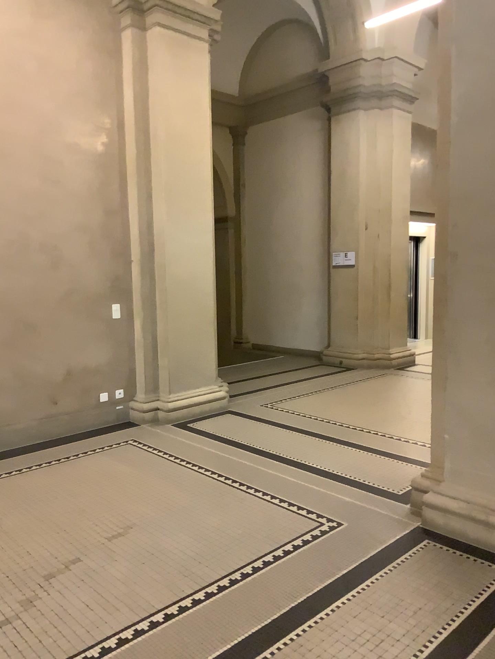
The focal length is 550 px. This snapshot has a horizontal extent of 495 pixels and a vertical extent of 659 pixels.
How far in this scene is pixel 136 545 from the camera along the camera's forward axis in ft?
10.1

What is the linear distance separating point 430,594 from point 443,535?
2.12 feet

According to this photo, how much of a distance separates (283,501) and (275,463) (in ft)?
2.37

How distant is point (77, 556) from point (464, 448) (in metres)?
2.25

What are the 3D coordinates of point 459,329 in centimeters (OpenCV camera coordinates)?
(122, 4, 315)

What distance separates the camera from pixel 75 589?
2.67 meters

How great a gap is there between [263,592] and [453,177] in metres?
2.43

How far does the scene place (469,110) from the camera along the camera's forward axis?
3.01m

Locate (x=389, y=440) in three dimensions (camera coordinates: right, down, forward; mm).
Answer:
(1262, 1043, 4832)

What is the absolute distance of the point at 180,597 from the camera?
8.56 feet

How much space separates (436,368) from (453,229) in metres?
0.82

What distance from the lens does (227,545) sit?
10.1 ft

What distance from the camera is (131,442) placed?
192 inches

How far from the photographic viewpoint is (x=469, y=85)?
3.01 m

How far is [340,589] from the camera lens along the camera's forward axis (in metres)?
2.65

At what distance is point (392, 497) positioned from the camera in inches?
145

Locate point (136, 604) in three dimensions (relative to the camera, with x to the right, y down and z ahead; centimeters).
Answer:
(-51, 132, 255)
